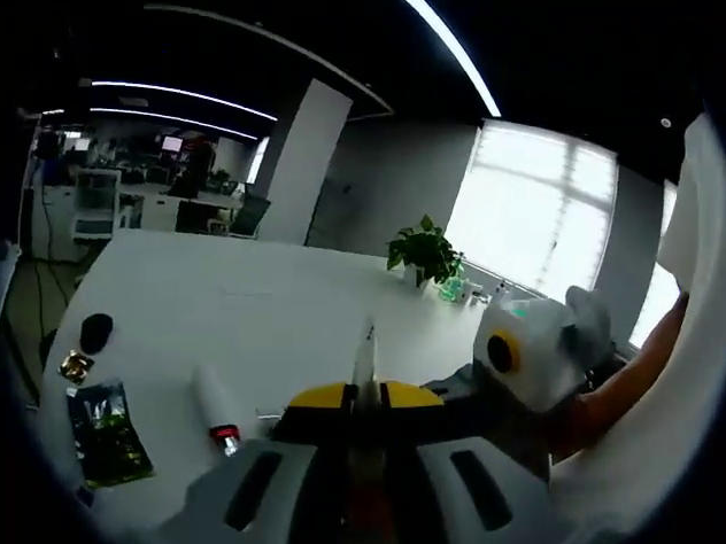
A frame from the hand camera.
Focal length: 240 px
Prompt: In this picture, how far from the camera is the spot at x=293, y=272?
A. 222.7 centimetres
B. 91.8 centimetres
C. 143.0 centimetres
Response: B. 91.8 centimetres

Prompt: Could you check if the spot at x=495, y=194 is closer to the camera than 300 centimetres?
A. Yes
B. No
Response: A. Yes

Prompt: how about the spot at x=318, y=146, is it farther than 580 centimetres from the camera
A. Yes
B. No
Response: B. No

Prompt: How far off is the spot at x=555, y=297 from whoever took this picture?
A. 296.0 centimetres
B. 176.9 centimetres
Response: B. 176.9 centimetres

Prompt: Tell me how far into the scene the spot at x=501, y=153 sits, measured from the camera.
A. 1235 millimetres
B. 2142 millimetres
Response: B. 2142 millimetres

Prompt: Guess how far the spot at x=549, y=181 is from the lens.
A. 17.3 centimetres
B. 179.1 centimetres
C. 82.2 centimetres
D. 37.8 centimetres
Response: B. 179.1 centimetres

